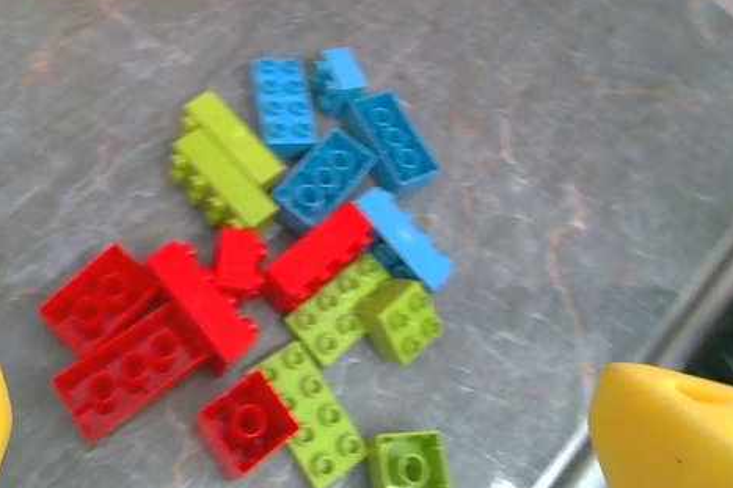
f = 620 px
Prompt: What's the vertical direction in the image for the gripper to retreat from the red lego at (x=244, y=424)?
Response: up

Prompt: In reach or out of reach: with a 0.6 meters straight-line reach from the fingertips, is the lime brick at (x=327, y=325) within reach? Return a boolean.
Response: true

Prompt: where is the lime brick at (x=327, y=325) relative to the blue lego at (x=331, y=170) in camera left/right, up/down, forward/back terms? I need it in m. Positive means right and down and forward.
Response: -0.005, 0.080, -0.040

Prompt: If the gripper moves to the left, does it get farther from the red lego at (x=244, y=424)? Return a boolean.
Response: false

